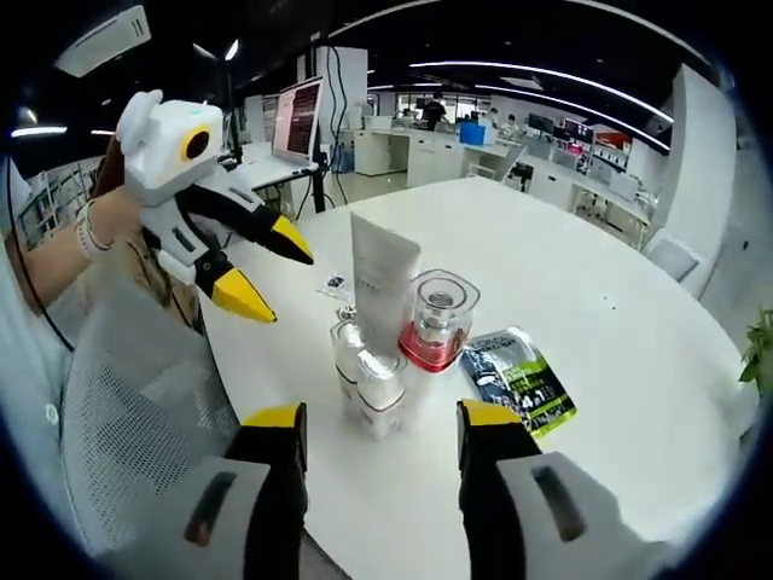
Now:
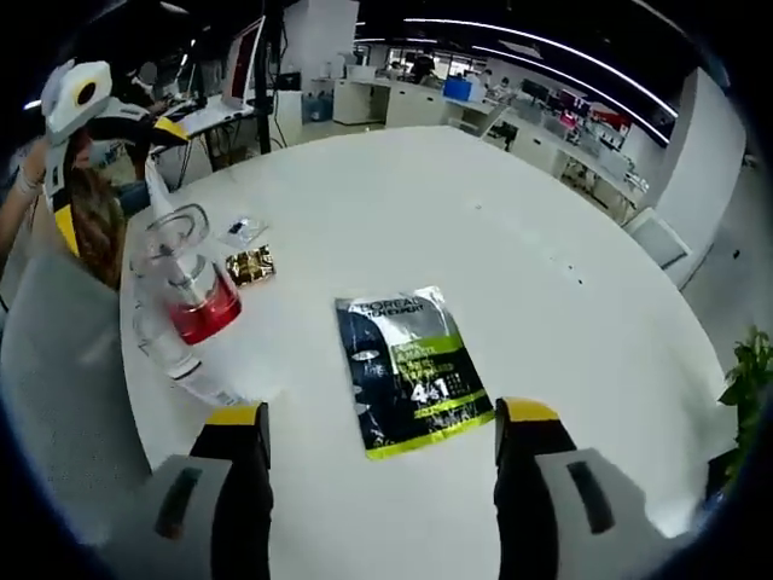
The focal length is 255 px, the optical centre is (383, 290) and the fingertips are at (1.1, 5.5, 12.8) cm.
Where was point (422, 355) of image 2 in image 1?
[522, 375]
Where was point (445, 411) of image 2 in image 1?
[545, 412]
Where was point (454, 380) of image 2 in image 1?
[547, 390]
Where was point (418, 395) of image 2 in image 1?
[527, 403]
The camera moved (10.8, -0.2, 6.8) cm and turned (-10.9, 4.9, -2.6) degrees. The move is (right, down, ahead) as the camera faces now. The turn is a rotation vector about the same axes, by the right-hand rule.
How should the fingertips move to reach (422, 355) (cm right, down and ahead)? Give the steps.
Same point in image 1: (522, 375)
Lens distortion: too large to triangulate
Estimated depth ≈ 23.0 cm
Right of the camera ≈ 3.6 cm
Down from the camera ≈ 6.1 cm
Offset = (right, down, depth) − fingertips = (3.6, 6.1, 23.0) − (1.1, 5.5, 12.8) = (2.5, 0.6, 10.2) cm
Would closing now pinch that exact spot? no
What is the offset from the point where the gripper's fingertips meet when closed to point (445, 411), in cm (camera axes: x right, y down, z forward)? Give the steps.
Same point in image 1: (545, 412)
Lens distortion: too large to triangulate
Estimated depth ≈ 19.7 cm
Right of the camera ≈ 5.3 cm
Down from the camera ≈ 10.4 cm
Offset = (right, down, depth) − fingertips = (5.3, 10.4, 19.7) − (1.1, 5.5, 12.8) = (4.2, 4.9, 6.9) cm
Would closing now pinch that exact spot? no
